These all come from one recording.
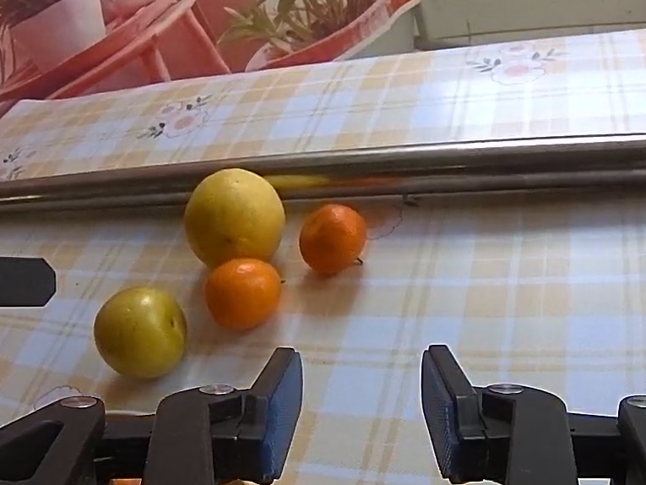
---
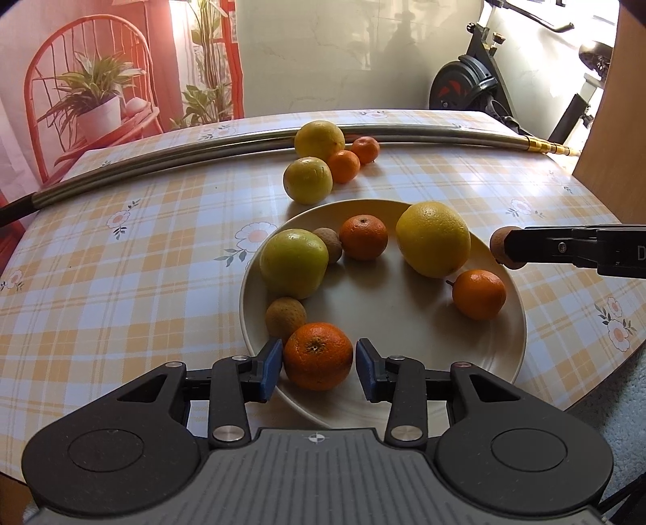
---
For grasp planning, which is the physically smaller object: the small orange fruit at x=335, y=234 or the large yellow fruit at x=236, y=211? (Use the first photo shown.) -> the small orange fruit
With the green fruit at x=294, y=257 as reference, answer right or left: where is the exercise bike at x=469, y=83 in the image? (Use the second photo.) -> right
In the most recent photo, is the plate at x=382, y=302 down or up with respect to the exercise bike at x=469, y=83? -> down
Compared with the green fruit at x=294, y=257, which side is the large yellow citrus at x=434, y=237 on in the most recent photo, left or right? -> right
